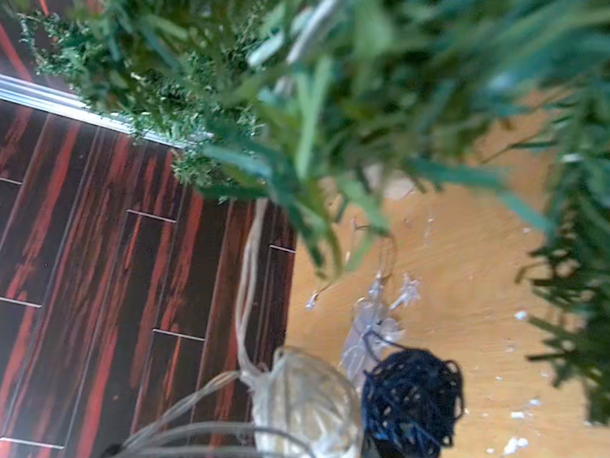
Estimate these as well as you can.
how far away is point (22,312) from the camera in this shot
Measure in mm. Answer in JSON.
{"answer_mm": 707}
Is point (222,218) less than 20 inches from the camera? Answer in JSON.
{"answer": false}
